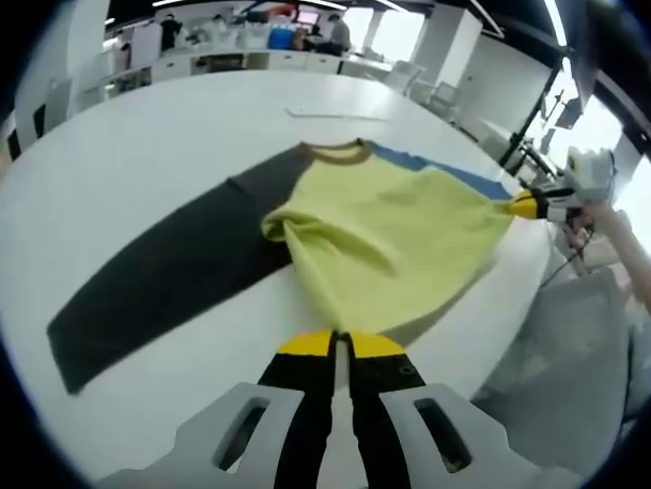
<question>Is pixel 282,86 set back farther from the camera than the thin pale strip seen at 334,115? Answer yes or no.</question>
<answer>Yes</answer>
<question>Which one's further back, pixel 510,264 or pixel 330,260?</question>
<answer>Pixel 510,264</answer>
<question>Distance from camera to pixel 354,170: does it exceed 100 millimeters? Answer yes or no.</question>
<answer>Yes</answer>
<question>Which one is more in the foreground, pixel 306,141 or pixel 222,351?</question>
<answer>Pixel 222,351</answer>
